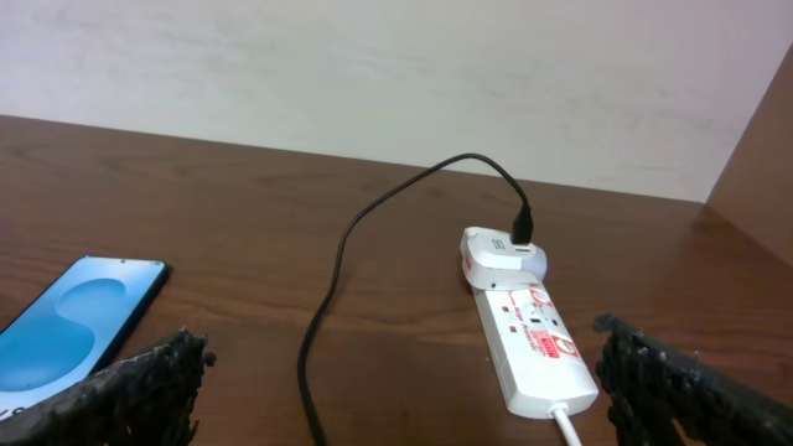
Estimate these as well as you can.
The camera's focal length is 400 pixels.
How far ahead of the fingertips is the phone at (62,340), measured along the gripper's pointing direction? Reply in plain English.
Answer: That'd be 133 mm.
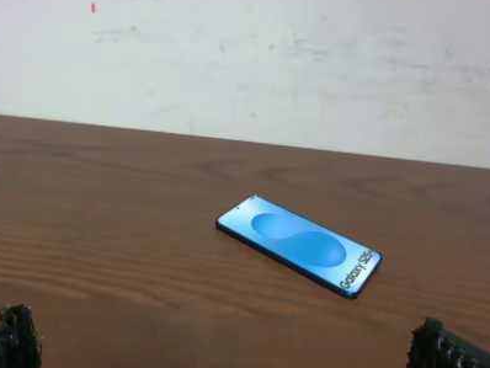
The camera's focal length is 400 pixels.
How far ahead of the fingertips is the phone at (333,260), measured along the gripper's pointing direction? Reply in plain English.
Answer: That'd be 241 mm.
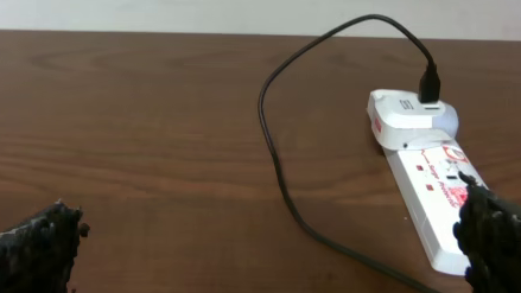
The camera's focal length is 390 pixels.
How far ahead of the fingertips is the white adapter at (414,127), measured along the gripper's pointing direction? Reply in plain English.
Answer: That'd be 216 mm.
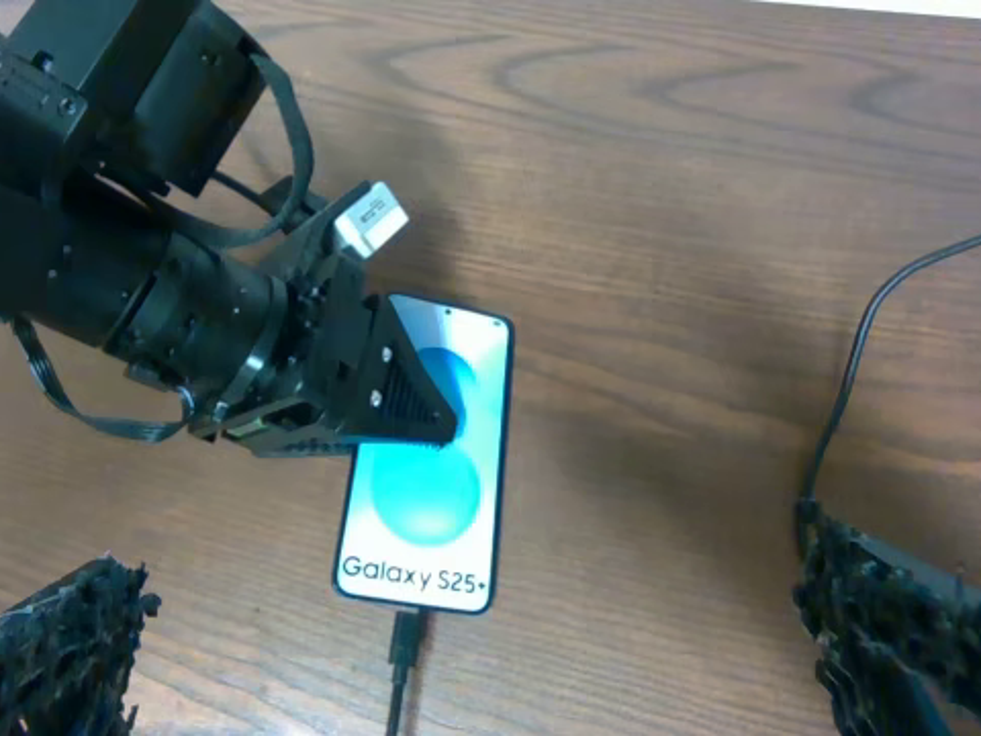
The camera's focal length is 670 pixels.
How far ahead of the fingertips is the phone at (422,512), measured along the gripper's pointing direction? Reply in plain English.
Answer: That'd be 192 mm.
